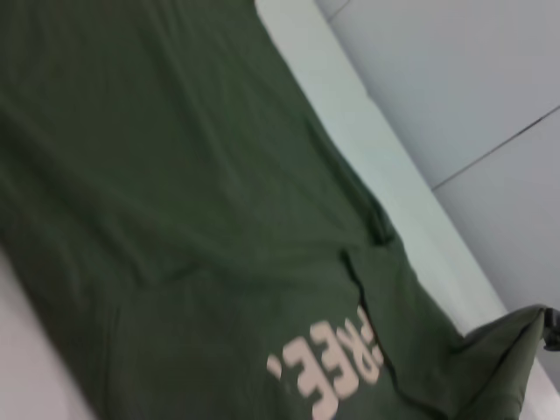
The distance from the camera to pixel (x=486, y=16) is 36 in.
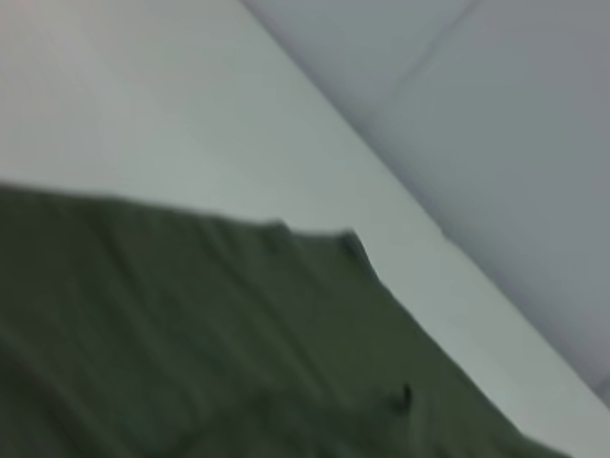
The distance from the camera to pixel (x=203, y=170) is 26 in.
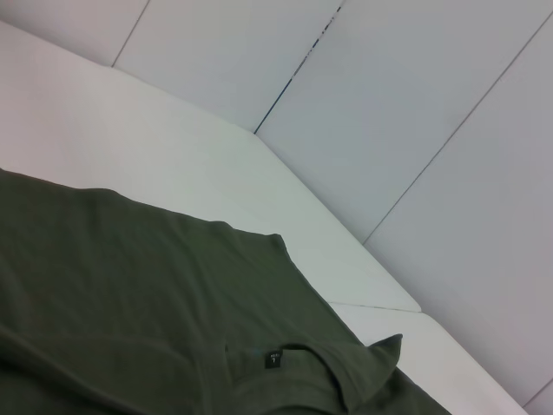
The distance from the camera to pixel (x=229, y=220) is 28 in.
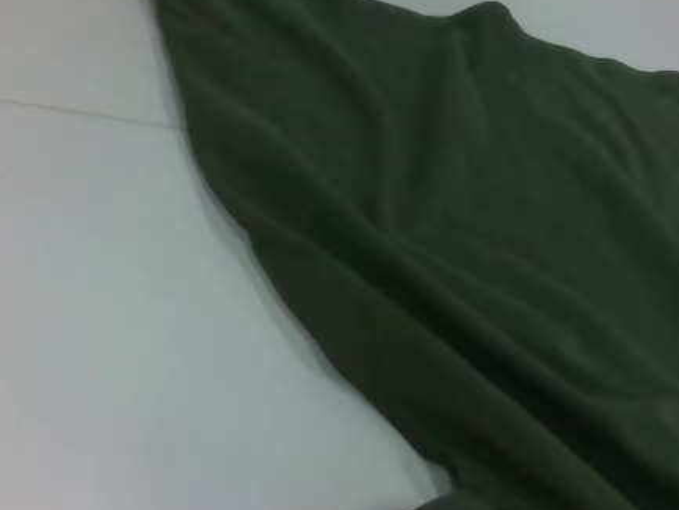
The distance from the camera to pixel (x=232, y=10) is 20 in.
